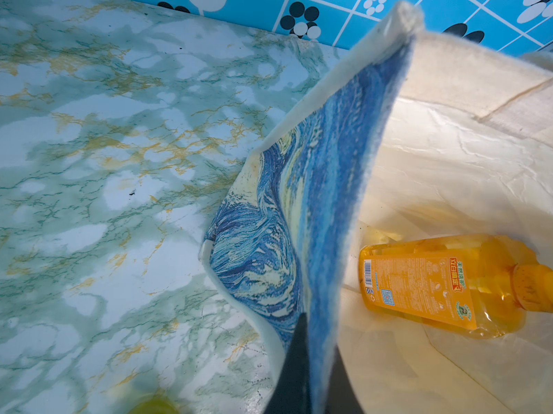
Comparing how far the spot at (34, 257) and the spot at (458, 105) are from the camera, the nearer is the spot at (458, 105).
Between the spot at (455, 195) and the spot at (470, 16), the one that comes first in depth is the spot at (455, 195).
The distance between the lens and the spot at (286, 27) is 37.7 cm.
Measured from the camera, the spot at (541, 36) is 41.6 cm away.
